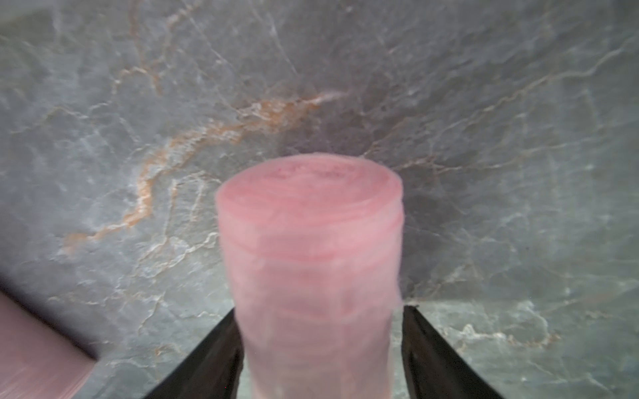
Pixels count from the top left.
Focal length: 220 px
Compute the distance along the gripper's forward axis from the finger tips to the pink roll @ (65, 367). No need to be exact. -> approximately 23mm
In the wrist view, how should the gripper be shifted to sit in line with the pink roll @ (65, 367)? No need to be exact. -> left: 173mm, down: 77mm
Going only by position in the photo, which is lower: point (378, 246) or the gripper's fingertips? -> the gripper's fingertips
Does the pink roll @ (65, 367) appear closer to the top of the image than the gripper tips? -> no
